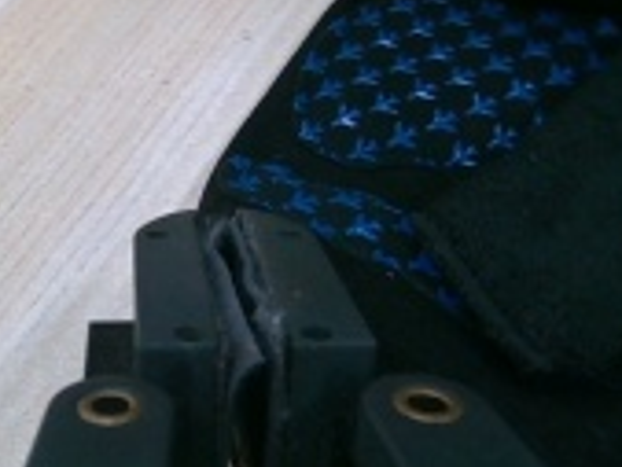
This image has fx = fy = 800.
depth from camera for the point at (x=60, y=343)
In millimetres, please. The camera is 122 mm from the point at (x=60, y=343).
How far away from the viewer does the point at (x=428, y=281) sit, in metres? Close to 0.11 m.
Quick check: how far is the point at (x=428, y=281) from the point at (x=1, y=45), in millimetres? The distance is about 95 mm.
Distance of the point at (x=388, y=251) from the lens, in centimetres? I'd estimate 11 cm.
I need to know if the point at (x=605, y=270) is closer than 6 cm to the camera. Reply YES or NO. NO
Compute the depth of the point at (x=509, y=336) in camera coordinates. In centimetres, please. Estimated at 10 cm.
